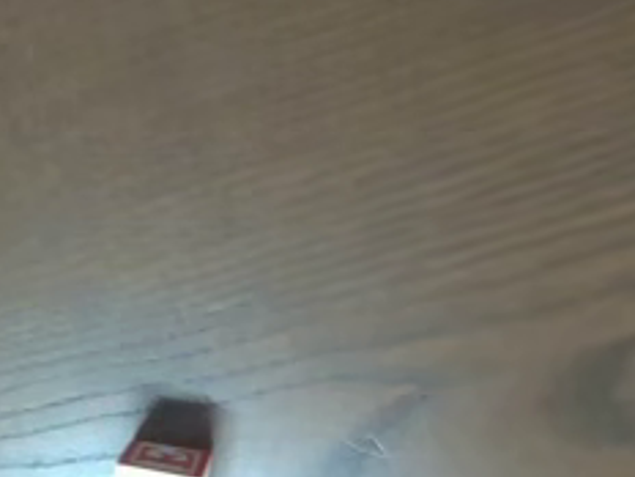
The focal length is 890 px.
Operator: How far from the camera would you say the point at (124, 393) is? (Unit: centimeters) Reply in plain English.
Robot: From the lens, the point at (124, 393) is about 32.0 centimeters away.
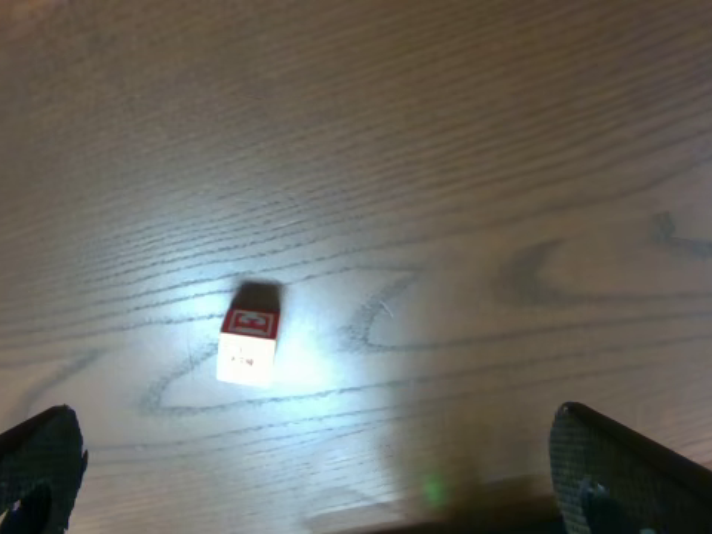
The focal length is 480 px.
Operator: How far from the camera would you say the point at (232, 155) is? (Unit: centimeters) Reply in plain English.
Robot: From the lens, the point at (232, 155) is about 23.9 centimeters away.
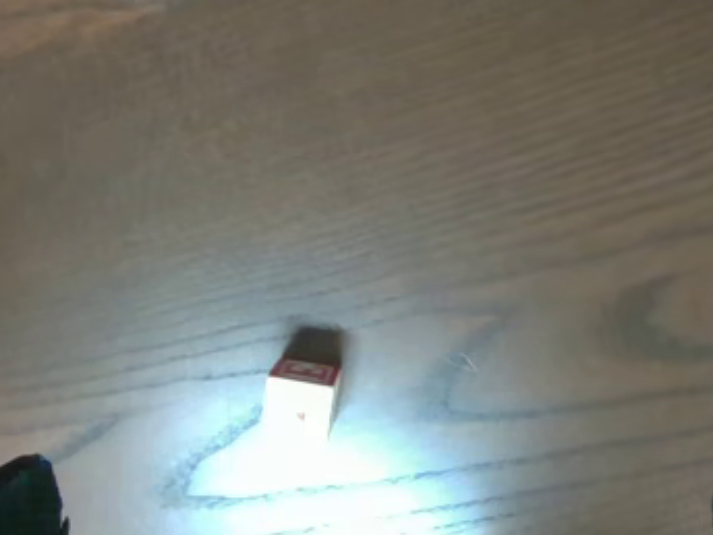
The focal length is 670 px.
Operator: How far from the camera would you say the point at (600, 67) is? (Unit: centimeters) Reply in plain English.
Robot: From the lens, the point at (600, 67) is about 29.0 centimeters away.
